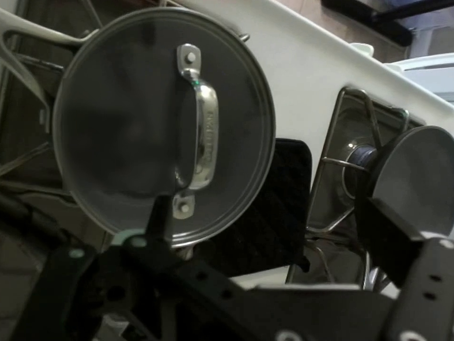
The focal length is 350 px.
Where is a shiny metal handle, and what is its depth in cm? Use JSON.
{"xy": [188, 52], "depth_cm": 22.9}
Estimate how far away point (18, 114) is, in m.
0.307
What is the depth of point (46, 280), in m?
0.094
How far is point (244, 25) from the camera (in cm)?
39.2
